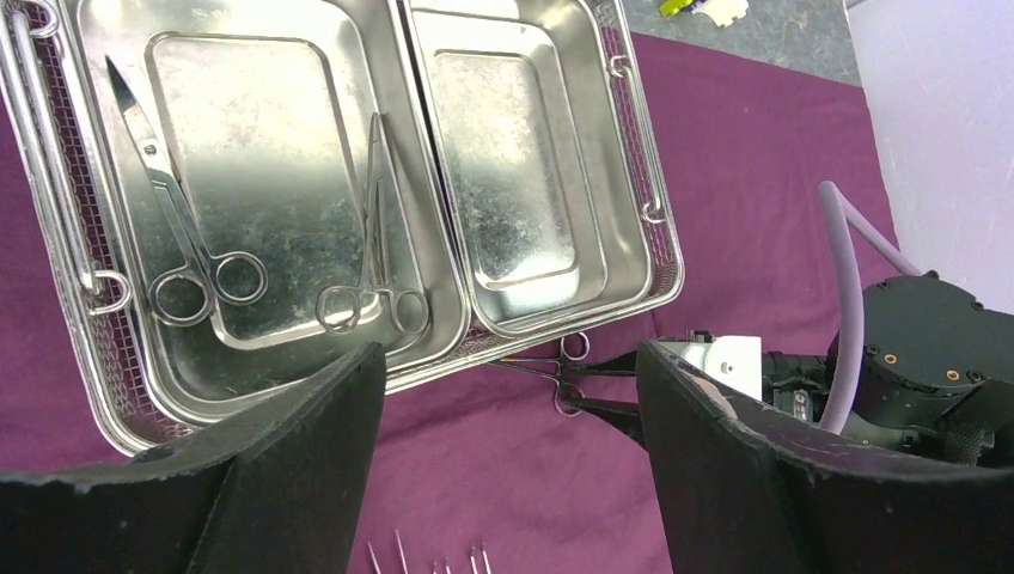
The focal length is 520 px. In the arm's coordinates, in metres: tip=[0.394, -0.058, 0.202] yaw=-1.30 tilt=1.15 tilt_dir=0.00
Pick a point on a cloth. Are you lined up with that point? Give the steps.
Cloth: at (523, 477)
Where the gripper would land if it went straight down: (350, 370)
Error right in the picture ≈ 0.126 m
Error up in the picture ≈ -0.073 m
Picture right, in the arm's axes = (cos(yaw), sin(yaw)) = (cos(-1.30), sin(-1.30)) = (0.267, -0.964)
Picture up, in the arm's axes = (-sin(yaw), cos(yaw)) = (0.964, 0.267)
Move = error right × picture right + error up × picture up = 0.126 × (0.267, -0.964) + (-0.073) × (0.964, 0.267) = (-0.037, -0.141) m
Target = tip + move = (0.394, -0.058) + (-0.037, -0.141) = (0.357, -0.199) m
Length of the move = √((-0.037)² + (-0.141)²) = 0.146 m
Lined up (within 0.02 m)? 0.146 ≥ 0.02, so no
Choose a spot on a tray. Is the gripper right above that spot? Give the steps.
Tray: at (508, 53)
Where the gripper would land if it went straight down: (350, 370)
Error right in the picture ≈ 0.105 m
Error up in the picture ≈ 0.242 m
Picture right, in the arm's axes = (cos(yaw), sin(yaw)) = (cos(-1.30), sin(-1.30)) = (0.267, -0.964)
Picture up, in the arm's axes = (-sin(yaw), cos(yaw)) = (0.964, 0.267)
Move = error right × picture right + error up × picture up = 0.105 × (0.267, -0.964) + 0.242 × (0.964, 0.267) = (0.261, -0.037) m
Target = tip + move = (0.394, -0.058) + (0.261, -0.037) = (0.655, -0.095) m
Length of the move = √(0.261² + (-0.037)²) = 0.264 m
Lined up (within 0.02 m)? 0.264 ≥ 0.02, so no
